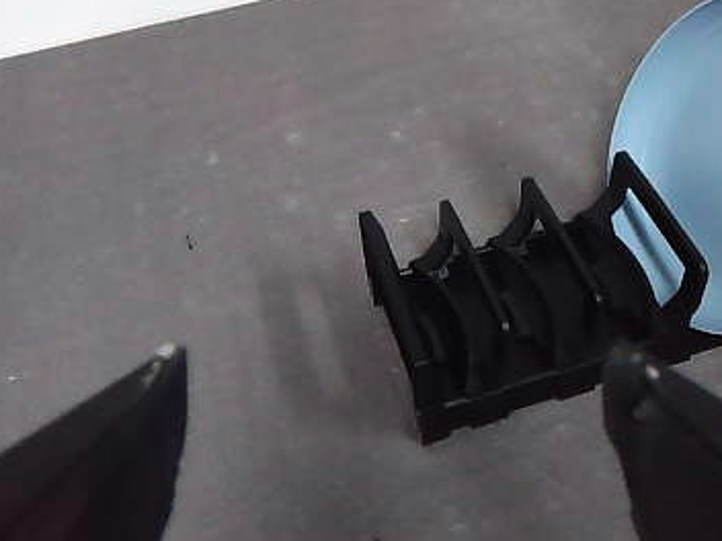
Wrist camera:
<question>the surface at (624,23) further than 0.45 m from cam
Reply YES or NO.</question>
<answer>YES</answer>
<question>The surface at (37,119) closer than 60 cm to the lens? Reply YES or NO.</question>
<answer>NO</answer>
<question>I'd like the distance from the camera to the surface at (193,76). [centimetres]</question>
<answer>Looks like 78.5 cm.</answer>
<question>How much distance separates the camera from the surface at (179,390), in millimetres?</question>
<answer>That's 134 mm.</answer>
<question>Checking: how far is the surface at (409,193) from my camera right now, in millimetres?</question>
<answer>Estimated at 672 mm.</answer>
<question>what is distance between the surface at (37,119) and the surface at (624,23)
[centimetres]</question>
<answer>Around 49.6 cm, point to point.</answer>
